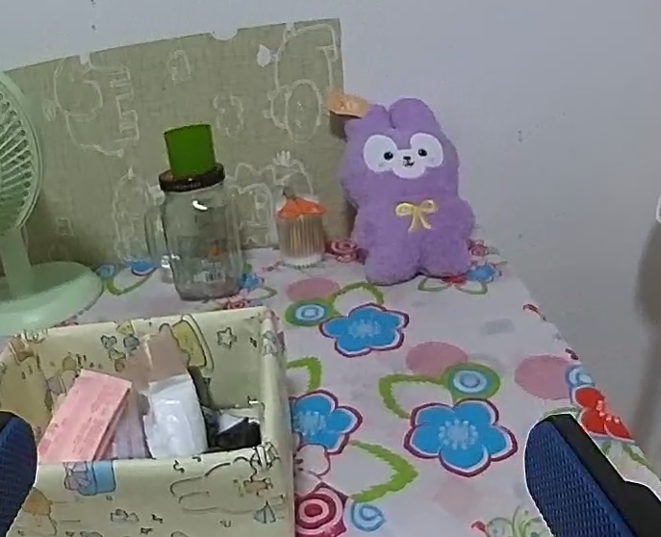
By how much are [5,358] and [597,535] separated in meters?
0.39

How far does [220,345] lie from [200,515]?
0.476 ft

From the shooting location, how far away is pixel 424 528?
334 mm

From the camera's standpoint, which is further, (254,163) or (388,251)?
(254,163)

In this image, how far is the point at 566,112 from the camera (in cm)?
73.4

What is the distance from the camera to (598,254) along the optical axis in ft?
2.69

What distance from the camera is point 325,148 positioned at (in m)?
0.73

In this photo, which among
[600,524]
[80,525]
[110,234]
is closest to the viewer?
[600,524]

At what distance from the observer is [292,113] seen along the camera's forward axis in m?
0.71

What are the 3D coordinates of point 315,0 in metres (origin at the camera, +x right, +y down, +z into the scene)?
(-0.014, -0.319, 0.657)

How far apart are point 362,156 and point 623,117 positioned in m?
0.40

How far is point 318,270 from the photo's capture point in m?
0.69

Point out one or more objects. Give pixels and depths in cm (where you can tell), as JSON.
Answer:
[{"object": "plush", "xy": [410, 191], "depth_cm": 63.1}, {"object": "white packet", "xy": [174, 422], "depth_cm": 34.3}, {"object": "green mat", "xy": [208, 110]}, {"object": "small swab holder", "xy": [301, 235], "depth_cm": 68.6}]

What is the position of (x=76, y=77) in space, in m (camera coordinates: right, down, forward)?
(-0.316, -0.240, 0.668)

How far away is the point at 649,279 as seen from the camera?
0.85 m

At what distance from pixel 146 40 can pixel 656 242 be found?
2.571ft

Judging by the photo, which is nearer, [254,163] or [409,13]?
[409,13]

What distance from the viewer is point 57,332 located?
39.5 cm
